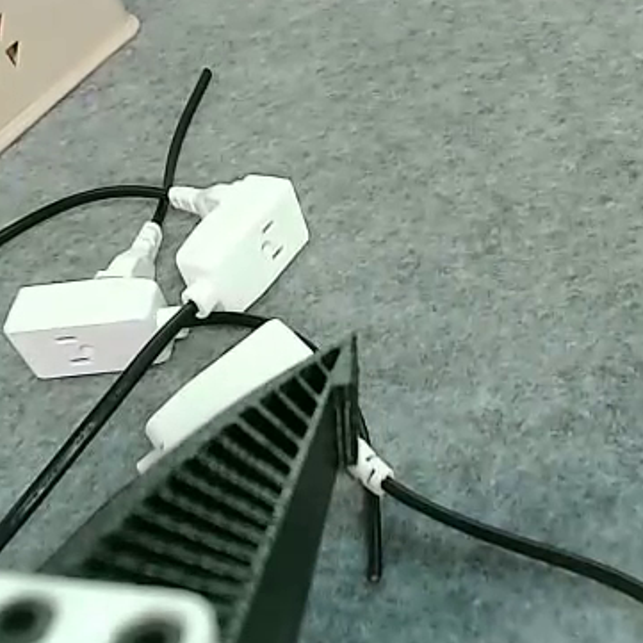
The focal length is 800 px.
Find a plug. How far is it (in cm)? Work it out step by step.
Position in the image: (234, 257)
Opposite edges: (193, 299), (291, 184)
Size in pixels = √((291 - 193)² + (299 - 184)²) = 151 px
Real size ≈ 5.4 cm
Depth = focal length · real size / size in pixels = 800 · 5.4 / 151 = 28.6 cm
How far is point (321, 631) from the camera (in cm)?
19.8
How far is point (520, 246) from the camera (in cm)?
27.3
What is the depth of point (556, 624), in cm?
18.6
